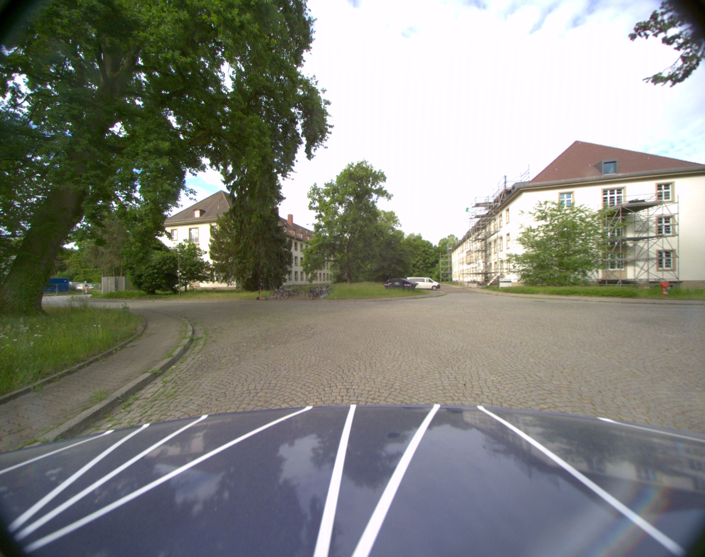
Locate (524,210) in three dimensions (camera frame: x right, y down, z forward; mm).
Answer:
(17736, -7383, 25786)

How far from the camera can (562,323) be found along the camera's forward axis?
8.62 m

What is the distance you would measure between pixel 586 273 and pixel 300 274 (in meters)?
50.6

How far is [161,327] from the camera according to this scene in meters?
9.75

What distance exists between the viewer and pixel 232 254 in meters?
27.1

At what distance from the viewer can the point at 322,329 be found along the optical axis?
343 inches

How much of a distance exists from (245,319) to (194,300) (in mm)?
17170

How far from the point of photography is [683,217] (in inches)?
993

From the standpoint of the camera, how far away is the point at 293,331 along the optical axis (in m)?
8.48

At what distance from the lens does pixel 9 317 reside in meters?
9.41

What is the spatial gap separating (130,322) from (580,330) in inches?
617

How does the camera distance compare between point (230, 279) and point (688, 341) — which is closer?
point (688, 341)

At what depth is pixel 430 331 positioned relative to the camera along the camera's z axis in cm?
770

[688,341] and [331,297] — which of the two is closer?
[688,341]

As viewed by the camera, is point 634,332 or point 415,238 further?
point 415,238

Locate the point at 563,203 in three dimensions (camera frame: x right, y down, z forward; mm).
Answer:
(20644, -7656, 24412)

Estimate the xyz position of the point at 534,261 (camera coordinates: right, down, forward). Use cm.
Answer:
(1731, -192, 2368)

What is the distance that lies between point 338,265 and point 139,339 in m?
37.7

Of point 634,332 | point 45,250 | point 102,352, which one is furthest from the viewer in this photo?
point 45,250

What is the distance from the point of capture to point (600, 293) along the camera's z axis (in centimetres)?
1833

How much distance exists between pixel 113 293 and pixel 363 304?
31.3 m

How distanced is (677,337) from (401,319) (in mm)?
7415

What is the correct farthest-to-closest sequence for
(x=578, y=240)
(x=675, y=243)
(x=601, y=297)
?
(x=675, y=243) > (x=578, y=240) > (x=601, y=297)
